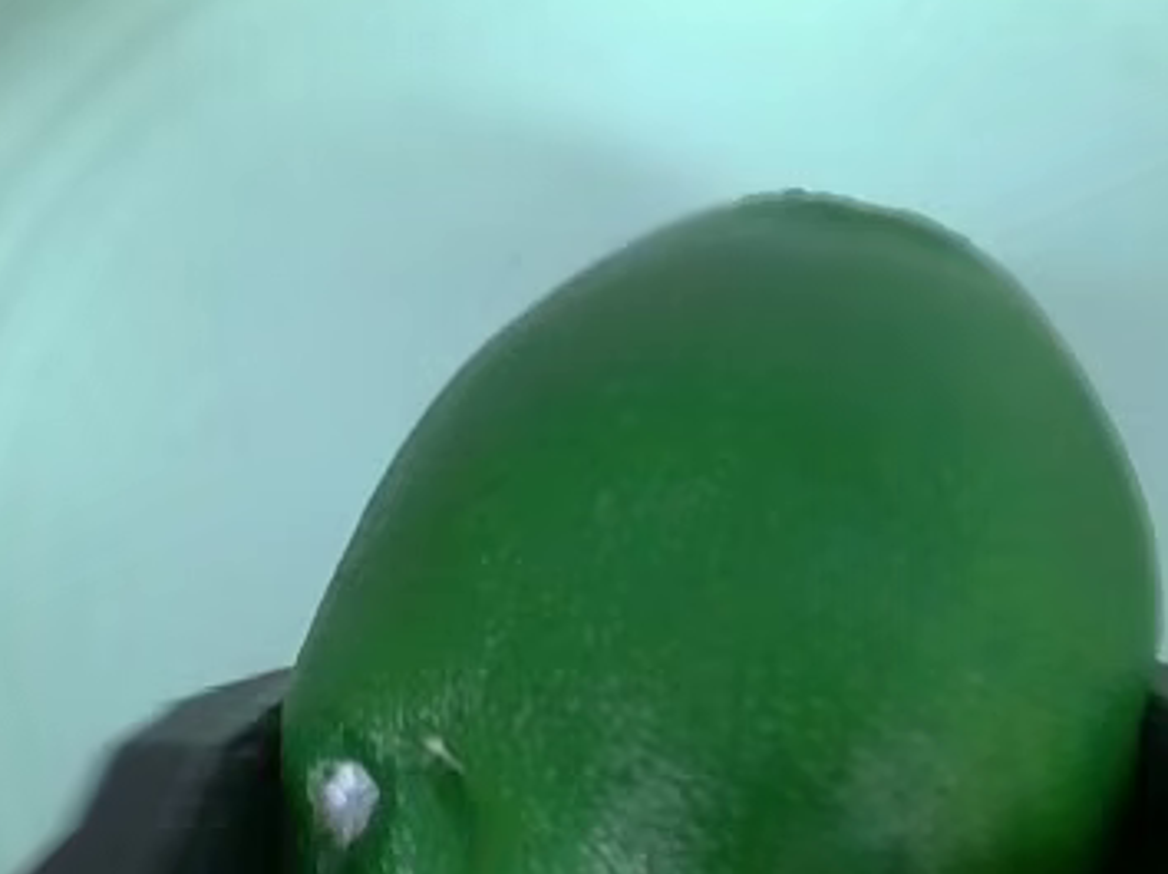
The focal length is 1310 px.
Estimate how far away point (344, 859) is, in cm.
7.4
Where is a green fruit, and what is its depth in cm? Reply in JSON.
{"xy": [717, 697], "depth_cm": 7.0}
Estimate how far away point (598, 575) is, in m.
0.072
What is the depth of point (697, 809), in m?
0.069
